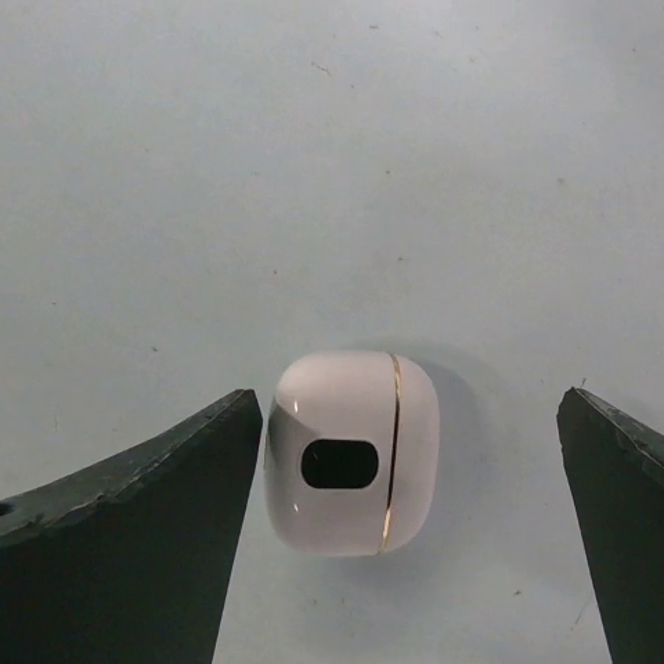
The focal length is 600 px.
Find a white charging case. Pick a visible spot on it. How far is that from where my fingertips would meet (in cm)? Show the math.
Where the fingertips would meet: at (408, 403), depth ≈ 14.9 cm
White charging case: at (350, 462), depth ≈ 14.5 cm
Forward = object depth − fingertip depth = 14.5 − 14.9 = -0.4 cm
Right of the fingertips ≈ -1.4 cm
Down from the fingertips ≈ 1.4 cm
Straight-line distance = √(forward² + right² + down²) = √((-0.4)² + (-1.4)² + 1.4²) = 2.0 cm
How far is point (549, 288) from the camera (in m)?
0.187
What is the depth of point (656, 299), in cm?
20.0
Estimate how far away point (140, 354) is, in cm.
15.0
